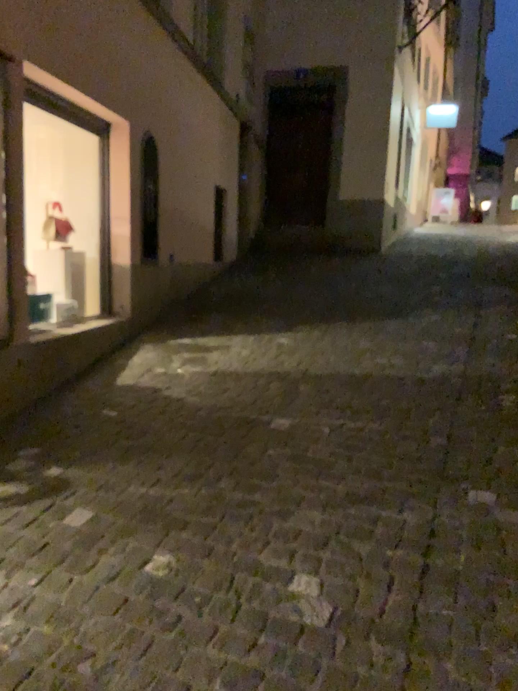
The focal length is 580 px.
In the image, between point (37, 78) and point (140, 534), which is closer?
point (140, 534)

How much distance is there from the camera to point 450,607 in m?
1.74

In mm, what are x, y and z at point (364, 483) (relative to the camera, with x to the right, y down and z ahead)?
(445, 608, 2434)

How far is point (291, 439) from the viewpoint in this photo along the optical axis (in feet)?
9.27

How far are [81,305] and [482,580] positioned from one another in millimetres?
3466

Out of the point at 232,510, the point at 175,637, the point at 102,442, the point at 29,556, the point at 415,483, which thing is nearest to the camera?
the point at 175,637

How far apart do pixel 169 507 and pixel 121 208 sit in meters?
3.01

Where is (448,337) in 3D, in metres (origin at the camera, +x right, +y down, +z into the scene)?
(1.49, 0.00, 4.55)

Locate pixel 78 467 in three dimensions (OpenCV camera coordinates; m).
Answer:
(-0.78, 0.56, 2.52)

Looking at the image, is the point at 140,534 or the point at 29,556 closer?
the point at 29,556

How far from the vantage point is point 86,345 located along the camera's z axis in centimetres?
388

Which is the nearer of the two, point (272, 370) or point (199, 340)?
point (272, 370)

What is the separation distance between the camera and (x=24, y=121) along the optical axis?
13.9ft

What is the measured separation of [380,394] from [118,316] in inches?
89.3

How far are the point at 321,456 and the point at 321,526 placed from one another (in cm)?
55

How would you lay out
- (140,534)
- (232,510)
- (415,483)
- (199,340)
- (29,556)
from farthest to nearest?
(199,340) > (415,483) > (232,510) > (140,534) > (29,556)

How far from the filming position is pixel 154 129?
15.9 ft

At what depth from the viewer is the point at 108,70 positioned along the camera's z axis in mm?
4043

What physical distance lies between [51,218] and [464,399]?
318 cm

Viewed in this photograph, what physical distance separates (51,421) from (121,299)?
1.85 meters

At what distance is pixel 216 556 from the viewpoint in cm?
196

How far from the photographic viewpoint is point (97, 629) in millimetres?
1638

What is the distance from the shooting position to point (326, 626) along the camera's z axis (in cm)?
167
